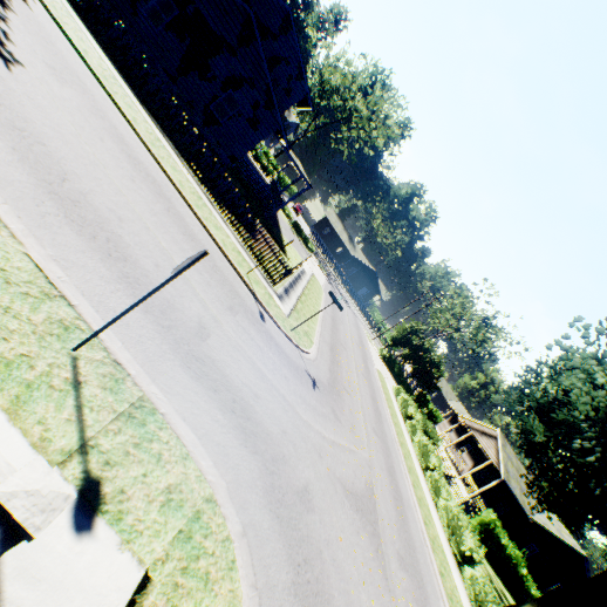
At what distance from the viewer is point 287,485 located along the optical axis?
8097 millimetres

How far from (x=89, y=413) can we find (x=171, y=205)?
362 inches

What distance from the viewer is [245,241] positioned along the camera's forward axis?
1794 cm

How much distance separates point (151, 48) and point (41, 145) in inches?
657

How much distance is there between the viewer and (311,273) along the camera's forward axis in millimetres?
34854

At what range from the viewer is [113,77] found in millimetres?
15303

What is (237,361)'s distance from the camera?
9759 mm

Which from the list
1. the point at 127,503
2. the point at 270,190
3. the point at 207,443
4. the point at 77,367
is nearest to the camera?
the point at 127,503

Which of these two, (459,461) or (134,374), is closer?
(134,374)

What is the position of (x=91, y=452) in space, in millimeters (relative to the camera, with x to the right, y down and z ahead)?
(-2500, 1783, 4501)

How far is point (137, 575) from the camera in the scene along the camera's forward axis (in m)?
4.03

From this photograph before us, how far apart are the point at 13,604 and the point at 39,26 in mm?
14891

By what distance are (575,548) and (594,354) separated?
23.0 metres

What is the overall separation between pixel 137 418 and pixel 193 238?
8.19 m

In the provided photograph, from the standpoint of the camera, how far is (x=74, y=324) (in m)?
5.56

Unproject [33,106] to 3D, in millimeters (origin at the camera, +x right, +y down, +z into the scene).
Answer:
(-5815, -4237, 8671)

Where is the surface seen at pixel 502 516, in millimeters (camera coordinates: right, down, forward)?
(18202, 19525, 32458)

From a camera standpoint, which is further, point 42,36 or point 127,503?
point 42,36

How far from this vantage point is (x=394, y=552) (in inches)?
443

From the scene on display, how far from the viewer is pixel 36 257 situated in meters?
5.75

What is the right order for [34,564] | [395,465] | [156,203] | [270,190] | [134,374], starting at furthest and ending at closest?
1. [270,190]
2. [395,465]
3. [156,203]
4. [134,374]
5. [34,564]

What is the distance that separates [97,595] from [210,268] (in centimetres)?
953

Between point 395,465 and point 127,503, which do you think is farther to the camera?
point 395,465
